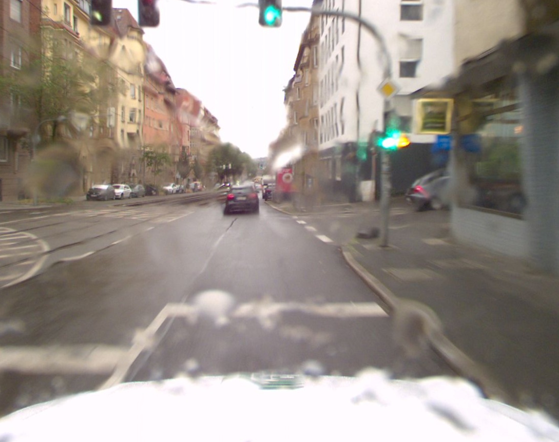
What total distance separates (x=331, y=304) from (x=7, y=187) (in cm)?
3471

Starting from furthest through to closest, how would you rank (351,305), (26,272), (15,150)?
(15,150) > (26,272) > (351,305)

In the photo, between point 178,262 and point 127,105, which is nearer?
point 178,262

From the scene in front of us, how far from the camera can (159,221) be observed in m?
19.7

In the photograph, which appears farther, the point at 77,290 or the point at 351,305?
the point at 77,290

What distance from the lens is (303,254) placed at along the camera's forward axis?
427 inches

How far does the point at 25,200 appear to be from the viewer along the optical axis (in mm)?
31974

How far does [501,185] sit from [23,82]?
28.0 metres

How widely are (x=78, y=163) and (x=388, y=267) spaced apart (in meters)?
45.0

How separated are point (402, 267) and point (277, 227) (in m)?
8.60

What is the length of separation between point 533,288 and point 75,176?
153 feet

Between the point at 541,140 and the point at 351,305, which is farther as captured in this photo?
the point at 541,140

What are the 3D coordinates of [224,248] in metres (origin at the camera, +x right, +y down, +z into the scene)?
(-1.32, 0.62, 11.70)

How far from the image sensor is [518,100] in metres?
7.72

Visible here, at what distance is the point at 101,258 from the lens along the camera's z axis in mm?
10103

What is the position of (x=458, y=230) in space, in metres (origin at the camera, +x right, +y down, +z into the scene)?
(4.04, 0.17, 11.60)

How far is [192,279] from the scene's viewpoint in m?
8.09

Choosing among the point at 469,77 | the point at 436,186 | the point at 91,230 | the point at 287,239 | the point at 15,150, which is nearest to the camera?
the point at 469,77

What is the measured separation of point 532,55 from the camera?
7.52 meters

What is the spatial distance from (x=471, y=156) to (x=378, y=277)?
17.4ft

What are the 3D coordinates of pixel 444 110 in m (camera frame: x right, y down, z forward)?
(3.74, -2.52, 11.45)

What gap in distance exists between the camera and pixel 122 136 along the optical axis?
63.0 meters

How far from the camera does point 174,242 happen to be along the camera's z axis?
41.8ft
